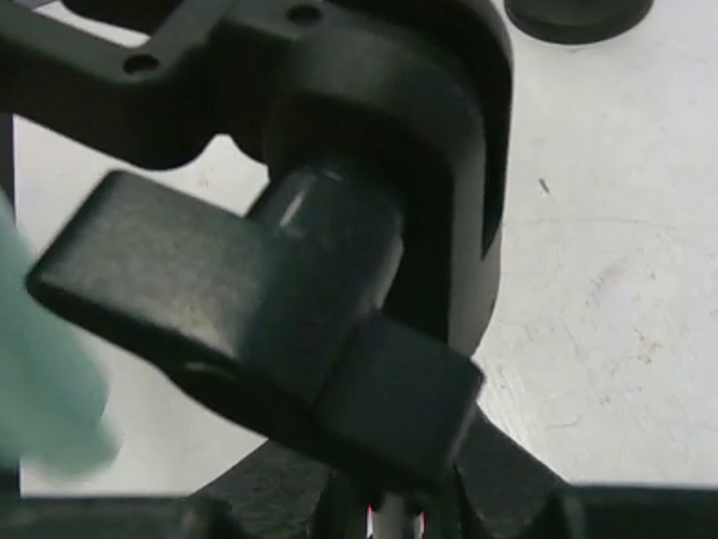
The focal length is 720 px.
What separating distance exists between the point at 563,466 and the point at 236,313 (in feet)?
1.045

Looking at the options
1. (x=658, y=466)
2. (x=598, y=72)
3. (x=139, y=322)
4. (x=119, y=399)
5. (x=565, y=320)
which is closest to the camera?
(x=139, y=322)

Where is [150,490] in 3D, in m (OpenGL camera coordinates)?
(-0.111, -0.119, -0.391)

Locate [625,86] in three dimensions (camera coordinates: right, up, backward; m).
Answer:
(0.180, 0.123, -0.475)

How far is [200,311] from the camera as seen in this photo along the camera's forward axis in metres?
0.063

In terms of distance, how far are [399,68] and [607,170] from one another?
1.297ft

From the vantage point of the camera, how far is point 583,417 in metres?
0.358

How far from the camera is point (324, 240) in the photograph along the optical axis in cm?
7.0

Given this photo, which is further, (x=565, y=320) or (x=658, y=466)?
(x=565, y=320)

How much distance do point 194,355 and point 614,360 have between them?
0.345 metres

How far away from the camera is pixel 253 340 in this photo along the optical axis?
0.063 meters

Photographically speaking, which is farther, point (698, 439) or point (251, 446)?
point (251, 446)

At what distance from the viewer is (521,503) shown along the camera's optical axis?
0.247 feet

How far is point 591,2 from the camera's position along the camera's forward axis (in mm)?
508

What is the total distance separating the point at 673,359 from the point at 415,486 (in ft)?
1.114

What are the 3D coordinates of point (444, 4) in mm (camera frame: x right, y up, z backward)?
(10, 31, -85)

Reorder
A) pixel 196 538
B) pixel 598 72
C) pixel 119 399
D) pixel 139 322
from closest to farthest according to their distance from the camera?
pixel 196 538
pixel 139 322
pixel 119 399
pixel 598 72

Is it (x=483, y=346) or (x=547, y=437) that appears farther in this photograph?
(x=483, y=346)

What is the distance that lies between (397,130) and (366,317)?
20 millimetres

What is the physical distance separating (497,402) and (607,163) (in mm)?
175

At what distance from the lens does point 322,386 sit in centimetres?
6.5

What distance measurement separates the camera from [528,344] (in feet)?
1.271

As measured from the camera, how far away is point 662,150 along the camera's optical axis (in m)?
0.439
